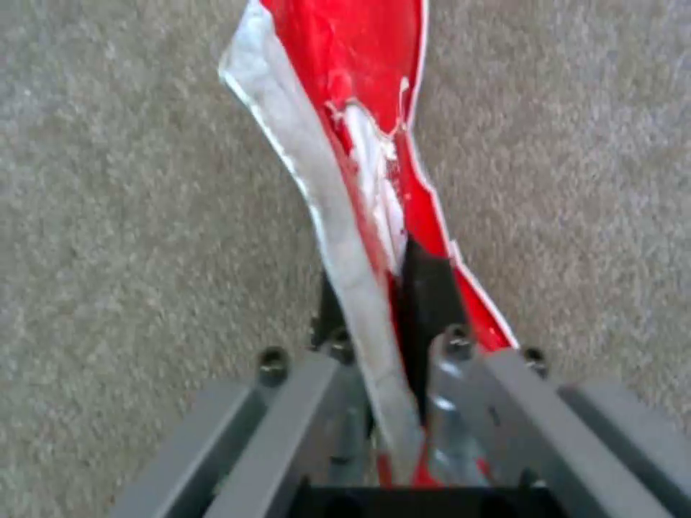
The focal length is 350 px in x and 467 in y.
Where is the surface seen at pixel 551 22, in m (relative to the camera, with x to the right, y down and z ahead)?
(0.092, -0.080, 0.156)

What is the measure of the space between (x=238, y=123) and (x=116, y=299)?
7.1 centimetres

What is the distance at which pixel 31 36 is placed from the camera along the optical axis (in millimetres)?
144

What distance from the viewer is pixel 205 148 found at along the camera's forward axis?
0.468ft

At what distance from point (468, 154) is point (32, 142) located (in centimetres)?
17.8

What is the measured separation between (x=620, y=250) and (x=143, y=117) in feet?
0.667

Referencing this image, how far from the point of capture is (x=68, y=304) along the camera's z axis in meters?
0.134

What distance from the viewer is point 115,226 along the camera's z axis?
0.138m

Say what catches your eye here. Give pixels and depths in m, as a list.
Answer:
- red-and-white wrapper [374,144]: 0.122 m

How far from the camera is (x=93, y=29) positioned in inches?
5.72

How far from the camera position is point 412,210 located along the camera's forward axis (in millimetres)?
122

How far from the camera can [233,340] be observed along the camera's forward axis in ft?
0.445

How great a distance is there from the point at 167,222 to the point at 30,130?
6.2cm

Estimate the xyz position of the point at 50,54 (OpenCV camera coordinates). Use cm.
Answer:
(-12.2, -6.4, 14.3)

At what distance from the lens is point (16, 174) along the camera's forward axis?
0.138m
